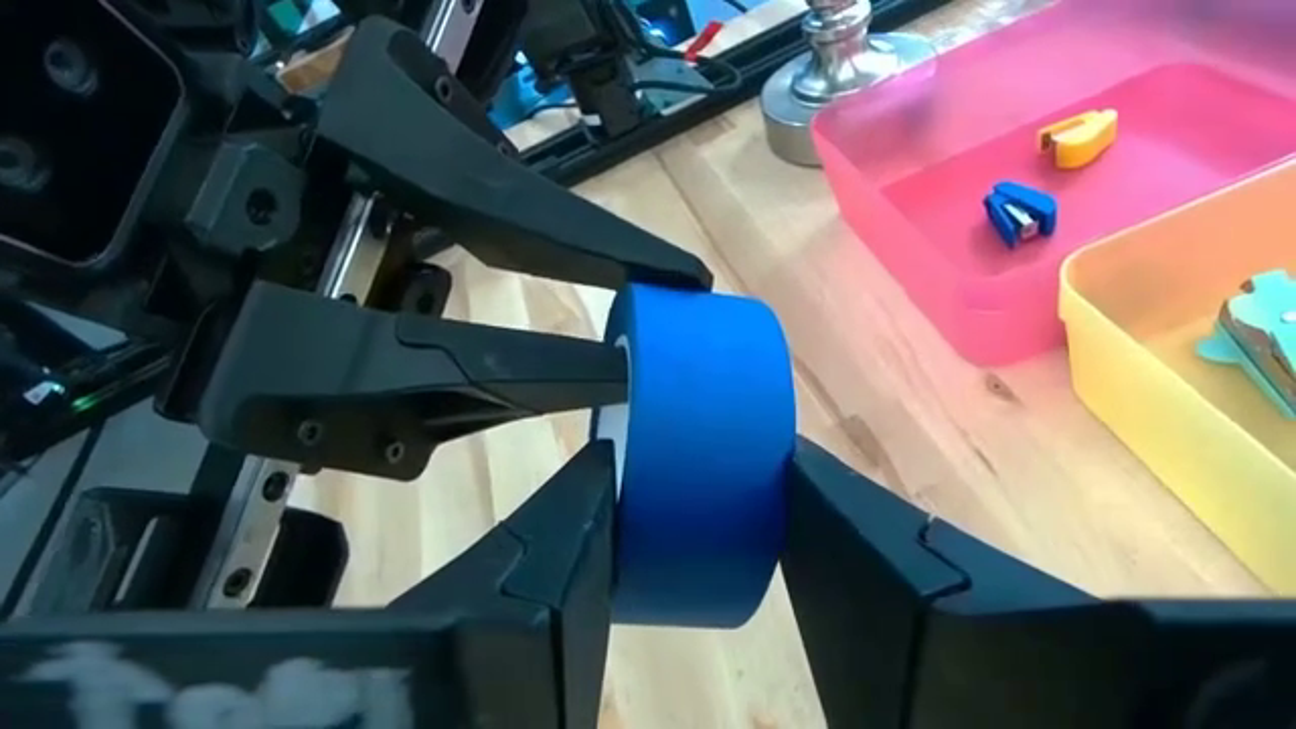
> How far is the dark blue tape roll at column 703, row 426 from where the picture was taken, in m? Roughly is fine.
0.10 m.
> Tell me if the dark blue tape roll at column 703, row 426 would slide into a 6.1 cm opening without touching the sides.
Yes.
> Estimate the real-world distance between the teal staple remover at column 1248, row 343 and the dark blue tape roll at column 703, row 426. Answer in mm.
276 mm.
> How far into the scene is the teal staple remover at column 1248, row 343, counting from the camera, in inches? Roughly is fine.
10 in.
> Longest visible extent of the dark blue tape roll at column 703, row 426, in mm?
55 mm.
